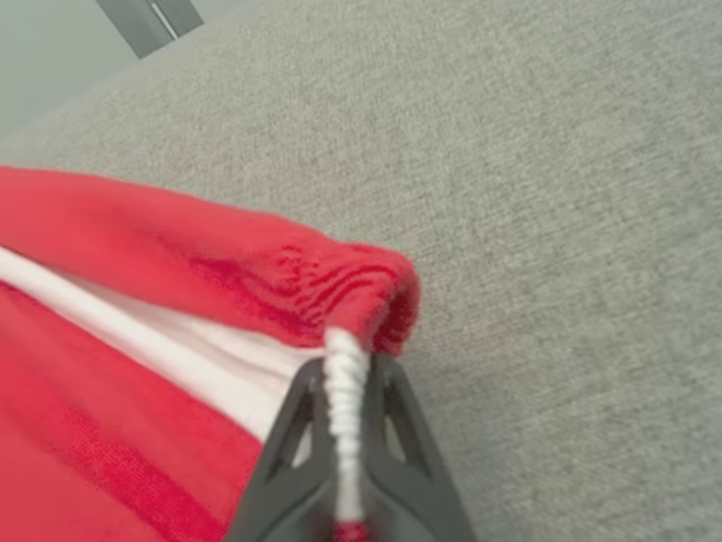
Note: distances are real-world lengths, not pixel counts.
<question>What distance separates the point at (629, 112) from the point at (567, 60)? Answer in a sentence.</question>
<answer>The direct distance between the point at (629, 112) and the point at (567, 60) works out to 2.8 centimeters.</answer>
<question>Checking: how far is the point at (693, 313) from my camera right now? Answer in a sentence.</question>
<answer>The photo places the point at (693, 313) at a depth of 11.5 centimeters.</answer>
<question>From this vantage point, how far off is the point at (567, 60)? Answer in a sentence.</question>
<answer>Measured from the camera, the point at (567, 60) is 17.2 centimeters away.</answer>
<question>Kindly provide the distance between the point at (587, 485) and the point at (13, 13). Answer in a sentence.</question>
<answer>From the point at (587, 485) to the point at (13, 13) it is 67.6 centimeters.</answer>
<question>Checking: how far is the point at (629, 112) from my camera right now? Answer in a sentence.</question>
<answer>The depth of the point at (629, 112) is 15.2 centimeters.</answer>
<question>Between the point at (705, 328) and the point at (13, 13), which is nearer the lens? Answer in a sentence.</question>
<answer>Depth-wise, of the point at (13, 13) and the point at (705, 328), the nearer is the point at (705, 328).</answer>
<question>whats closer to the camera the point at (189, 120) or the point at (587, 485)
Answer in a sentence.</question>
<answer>Comparing how far the point at (189, 120) and the point at (587, 485) are from the camera, the nearer is the point at (587, 485).</answer>
